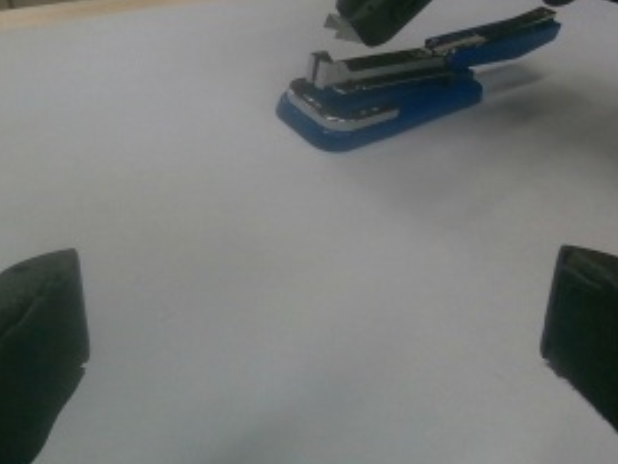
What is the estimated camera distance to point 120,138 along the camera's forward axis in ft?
0.831

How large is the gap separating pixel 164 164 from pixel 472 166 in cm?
16.3

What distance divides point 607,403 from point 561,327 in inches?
0.51

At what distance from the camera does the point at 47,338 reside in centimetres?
7.5

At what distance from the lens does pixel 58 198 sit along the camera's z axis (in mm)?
214

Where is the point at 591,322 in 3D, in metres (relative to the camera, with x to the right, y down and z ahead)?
(0.043, 0.014, 0.080)

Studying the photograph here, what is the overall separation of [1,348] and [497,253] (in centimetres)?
20.6

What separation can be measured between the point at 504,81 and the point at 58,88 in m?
0.296

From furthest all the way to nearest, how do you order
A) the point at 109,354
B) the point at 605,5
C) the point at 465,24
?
the point at 605,5
the point at 465,24
the point at 109,354

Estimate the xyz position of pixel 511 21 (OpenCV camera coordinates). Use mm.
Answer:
(136, -143, 352)

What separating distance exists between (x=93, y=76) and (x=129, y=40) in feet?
0.193

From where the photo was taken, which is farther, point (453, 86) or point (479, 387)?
point (453, 86)

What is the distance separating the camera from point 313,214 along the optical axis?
0.229 meters

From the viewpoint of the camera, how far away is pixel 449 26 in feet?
1.426

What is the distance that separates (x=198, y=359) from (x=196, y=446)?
0.030 meters

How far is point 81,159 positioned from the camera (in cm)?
23.6

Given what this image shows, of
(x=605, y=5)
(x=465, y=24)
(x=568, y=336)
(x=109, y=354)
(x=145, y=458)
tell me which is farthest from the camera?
(x=605, y=5)

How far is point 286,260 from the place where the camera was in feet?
0.675

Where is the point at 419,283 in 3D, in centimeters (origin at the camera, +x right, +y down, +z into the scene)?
(4.4, 2.1, 20.7)

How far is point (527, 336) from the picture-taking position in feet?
0.640

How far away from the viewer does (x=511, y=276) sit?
0.717ft

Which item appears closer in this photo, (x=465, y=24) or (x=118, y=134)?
(x=118, y=134)

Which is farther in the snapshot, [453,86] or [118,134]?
[453,86]
